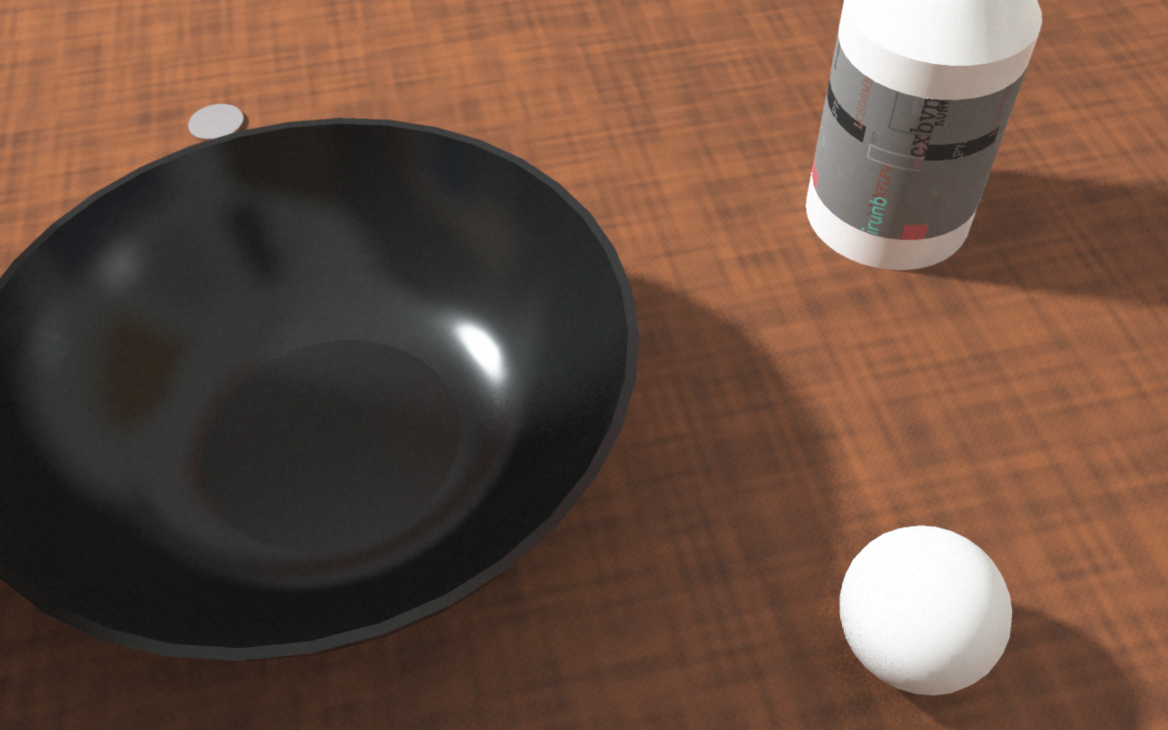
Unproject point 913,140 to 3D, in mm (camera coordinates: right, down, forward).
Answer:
(103, -70, 351)

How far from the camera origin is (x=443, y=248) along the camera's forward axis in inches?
14.77

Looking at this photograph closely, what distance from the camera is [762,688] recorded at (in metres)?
0.301

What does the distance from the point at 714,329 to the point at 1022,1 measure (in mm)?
137

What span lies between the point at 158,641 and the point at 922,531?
0.187 metres

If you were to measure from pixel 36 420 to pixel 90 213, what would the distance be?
0.221ft

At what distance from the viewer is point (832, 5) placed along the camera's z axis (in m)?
0.495

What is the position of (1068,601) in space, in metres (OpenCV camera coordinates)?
(0.136, 0.067, 0.316)

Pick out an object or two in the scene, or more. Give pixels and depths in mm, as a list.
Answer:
- coin (215, 121): 449 mm

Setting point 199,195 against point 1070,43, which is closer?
point 199,195

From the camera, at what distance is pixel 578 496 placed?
0.278 metres

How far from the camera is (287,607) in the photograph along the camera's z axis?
11.99 inches

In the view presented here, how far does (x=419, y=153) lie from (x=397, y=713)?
17.7 centimetres

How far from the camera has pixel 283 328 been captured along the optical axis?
376 millimetres

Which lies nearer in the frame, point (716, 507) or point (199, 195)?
point (716, 507)

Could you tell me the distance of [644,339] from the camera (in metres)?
0.377

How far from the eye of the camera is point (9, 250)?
1.340 ft

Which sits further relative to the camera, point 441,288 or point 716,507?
point 441,288
